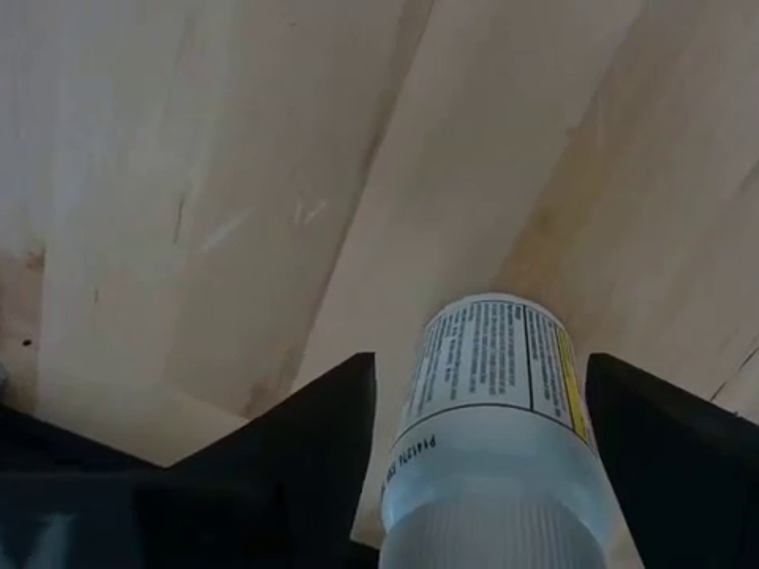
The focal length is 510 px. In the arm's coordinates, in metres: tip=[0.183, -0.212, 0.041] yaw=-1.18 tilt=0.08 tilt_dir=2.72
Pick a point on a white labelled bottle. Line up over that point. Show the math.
White labelled bottle: at (489, 402)
Going straight down, the gripper lands at: (489, 377)
Offset right in the picture ≈ -0.001 m
Offset up in the picture ≈ -0.004 m
Picture right, in the arm's axes = (cos(yaw), sin(yaw)) = (cos(-1.18), sin(-1.18)) = (0.381, -0.925)
Picture up, in the arm's axes = (-sin(yaw), cos(yaw)) = (0.925, 0.381)
Move = offset right × picture right + offset up × picture up = -0.001 × (0.381, -0.925) + (-0.004) × (0.925, 0.381) = (-0.004, -0.001) m
Target = tip + move = (0.183, -0.212) + (-0.004, -0.001) = (0.179, -0.213) m
Length of the move = √((-0.004)² + (-0.001)²) = 0.004 m
Lined up already (within 0.02 m)? 0.004 < 0.02, so yes
